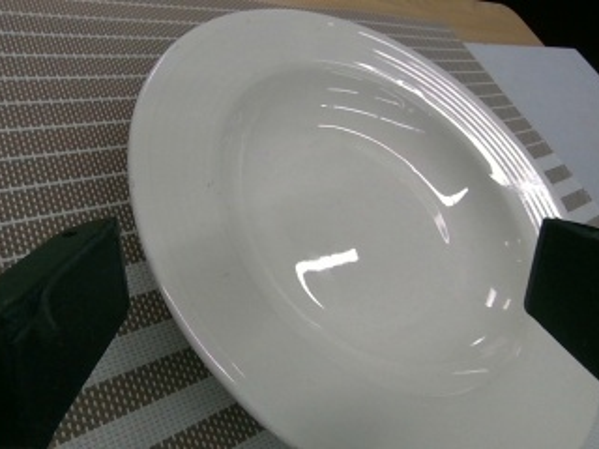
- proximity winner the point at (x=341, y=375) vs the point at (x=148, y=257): The point at (x=148, y=257).
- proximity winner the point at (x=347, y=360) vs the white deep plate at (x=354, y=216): The point at (x=347, y=360).
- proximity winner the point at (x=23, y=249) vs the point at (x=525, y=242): The point at (x=23, y=249).
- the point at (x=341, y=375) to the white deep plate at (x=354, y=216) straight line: 8.4cm.
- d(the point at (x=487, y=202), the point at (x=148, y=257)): 17.7cm.
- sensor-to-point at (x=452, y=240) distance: 21.1cm.
